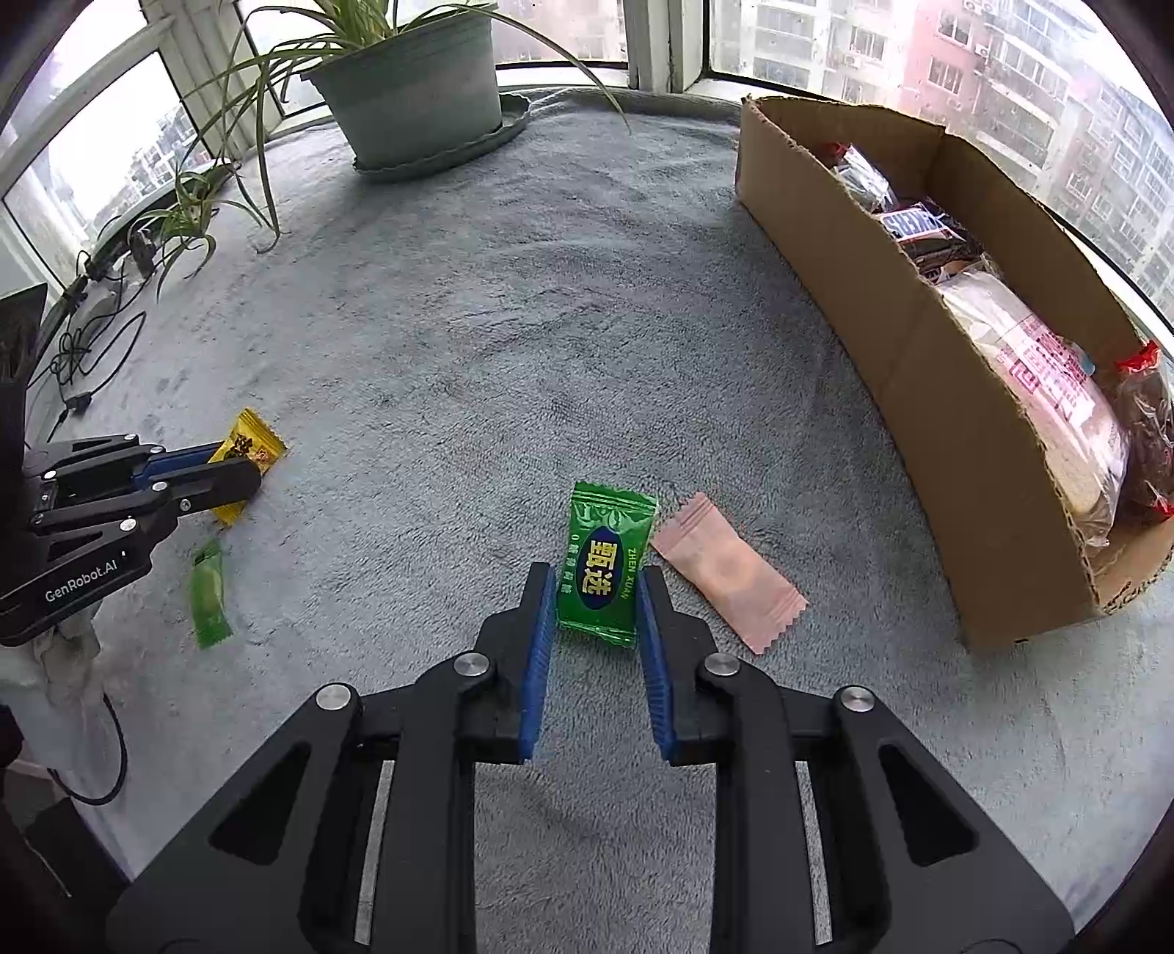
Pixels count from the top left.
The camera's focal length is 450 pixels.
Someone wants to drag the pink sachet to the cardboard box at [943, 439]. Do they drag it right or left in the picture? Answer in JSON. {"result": "right"}
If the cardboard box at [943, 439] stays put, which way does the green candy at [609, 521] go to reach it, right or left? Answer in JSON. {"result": "right"}
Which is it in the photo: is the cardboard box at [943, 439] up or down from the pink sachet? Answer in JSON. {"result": "up"}
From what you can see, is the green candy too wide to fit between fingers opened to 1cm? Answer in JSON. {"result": true}
